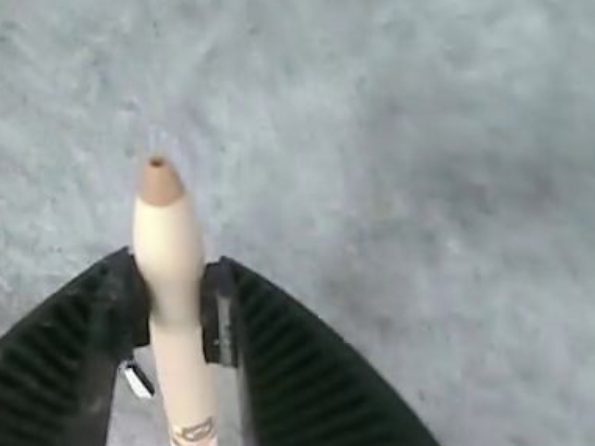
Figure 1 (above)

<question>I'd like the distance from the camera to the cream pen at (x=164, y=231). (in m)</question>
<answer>Roughly 0.116 meters.</answer>
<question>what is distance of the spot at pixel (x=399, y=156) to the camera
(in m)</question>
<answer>It's about 0.150 meters away.</answer>
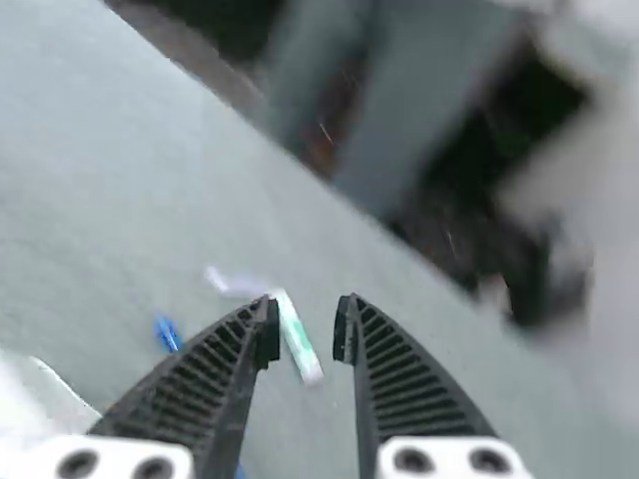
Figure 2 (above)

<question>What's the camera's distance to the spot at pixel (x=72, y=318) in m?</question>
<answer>Looks like 0.384 meters.</answer>
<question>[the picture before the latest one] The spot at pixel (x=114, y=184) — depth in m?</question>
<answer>Roughly 0.169 meters from the viewpoint.</answer>
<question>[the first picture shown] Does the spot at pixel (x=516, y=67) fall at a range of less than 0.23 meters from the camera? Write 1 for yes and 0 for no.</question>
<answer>1</answer>
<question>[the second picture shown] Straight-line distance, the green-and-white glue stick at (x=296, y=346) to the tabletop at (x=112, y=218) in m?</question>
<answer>About 0.216 meters apart.</answer>
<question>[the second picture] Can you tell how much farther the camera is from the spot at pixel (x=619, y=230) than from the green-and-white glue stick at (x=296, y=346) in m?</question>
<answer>About 0.885 meters further away.</answer>
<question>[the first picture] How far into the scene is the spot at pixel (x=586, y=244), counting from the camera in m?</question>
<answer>About 0.155 meters.</answer>
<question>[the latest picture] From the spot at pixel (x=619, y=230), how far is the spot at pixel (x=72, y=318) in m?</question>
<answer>Close to 1.414 meters.</answer>
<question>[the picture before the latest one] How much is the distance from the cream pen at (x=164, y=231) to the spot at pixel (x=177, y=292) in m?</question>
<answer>I'd say 0.014 meters.</answer>
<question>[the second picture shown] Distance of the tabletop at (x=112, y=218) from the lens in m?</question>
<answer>0.448 meters or so.</answer>
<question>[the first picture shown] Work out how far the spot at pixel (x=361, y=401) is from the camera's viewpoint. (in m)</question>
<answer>0.097 meters from the camera.</answer>
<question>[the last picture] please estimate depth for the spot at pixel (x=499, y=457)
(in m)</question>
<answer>The camera is 0.073 meters from the spot at pixel (x=499, y=457).</answer>
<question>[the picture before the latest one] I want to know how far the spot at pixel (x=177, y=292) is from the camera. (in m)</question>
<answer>0.125 meters or so.</answer>
